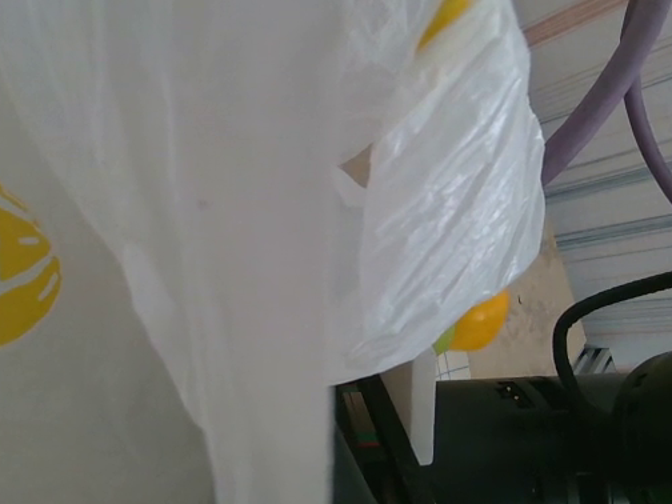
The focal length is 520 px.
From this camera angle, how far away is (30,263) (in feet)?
0.818

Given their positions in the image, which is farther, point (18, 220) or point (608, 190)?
point (608, 190)

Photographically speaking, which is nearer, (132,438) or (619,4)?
(132,438)

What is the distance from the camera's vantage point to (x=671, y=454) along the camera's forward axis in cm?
13.0

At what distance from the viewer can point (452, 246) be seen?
0.104 m

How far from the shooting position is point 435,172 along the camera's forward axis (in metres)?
0.098

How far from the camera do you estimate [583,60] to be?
2.309 ft

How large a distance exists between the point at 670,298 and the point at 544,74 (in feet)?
1.156

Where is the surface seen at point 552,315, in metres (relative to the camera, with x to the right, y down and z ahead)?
(0.279, 0.082, 0.694)

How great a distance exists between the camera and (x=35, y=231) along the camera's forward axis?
0.254 m

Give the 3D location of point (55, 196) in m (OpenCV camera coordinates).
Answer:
(-0.149, -0.029, 0.264)

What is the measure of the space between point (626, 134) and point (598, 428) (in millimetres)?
668

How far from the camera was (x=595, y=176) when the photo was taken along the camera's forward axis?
0.745m

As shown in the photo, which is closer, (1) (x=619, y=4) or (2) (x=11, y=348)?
(2) (x=11, y=348)

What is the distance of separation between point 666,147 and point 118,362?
701 mm

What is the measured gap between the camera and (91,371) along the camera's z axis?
0.873 feet

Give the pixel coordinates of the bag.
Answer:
(207, 200)

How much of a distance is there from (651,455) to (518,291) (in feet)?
1.702
